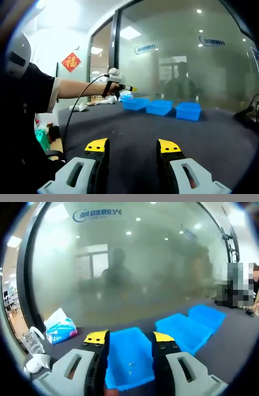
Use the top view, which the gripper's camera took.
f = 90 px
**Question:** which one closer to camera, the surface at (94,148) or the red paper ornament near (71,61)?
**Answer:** surface at (94,148)

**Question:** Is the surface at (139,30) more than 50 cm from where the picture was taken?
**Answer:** yes

